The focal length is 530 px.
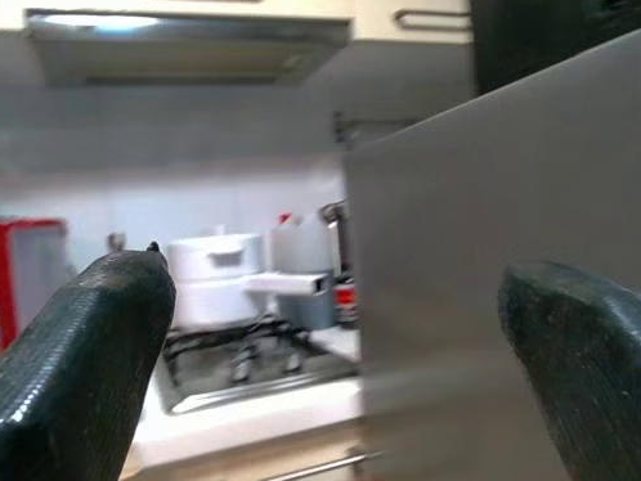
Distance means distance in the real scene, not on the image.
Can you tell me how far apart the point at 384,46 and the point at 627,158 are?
0.783 metres

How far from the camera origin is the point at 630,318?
0.233 feet

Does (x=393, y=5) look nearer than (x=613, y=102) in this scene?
No

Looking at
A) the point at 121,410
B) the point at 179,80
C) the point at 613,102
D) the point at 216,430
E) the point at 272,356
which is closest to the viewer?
the point at 121,410

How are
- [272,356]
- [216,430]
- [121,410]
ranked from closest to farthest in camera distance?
[121,410]
[216,430]
[272,356]

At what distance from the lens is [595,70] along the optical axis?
0.316 m

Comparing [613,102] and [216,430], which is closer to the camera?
[613,102]

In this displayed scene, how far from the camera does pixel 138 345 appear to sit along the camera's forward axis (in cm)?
8.1

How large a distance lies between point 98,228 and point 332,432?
25.28 inches

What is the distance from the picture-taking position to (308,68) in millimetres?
1096

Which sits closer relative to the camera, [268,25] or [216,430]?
[216,430]

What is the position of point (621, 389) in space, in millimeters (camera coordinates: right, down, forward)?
(39, 19, 69)

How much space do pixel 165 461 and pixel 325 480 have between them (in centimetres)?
21.7

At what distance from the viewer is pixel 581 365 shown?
0.256 feet

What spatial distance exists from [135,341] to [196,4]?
0.877m

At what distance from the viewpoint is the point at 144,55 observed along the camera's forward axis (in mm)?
916

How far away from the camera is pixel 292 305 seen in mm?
986

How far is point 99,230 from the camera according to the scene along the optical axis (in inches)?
40.88

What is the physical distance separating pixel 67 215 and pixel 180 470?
0.619m

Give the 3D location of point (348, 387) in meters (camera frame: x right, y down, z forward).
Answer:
(0.036, 0.197, 0.705)

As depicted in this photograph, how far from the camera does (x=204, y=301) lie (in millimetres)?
919

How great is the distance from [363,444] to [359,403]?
5.6 cm

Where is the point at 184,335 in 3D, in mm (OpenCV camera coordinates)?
(-249, 173, 950)
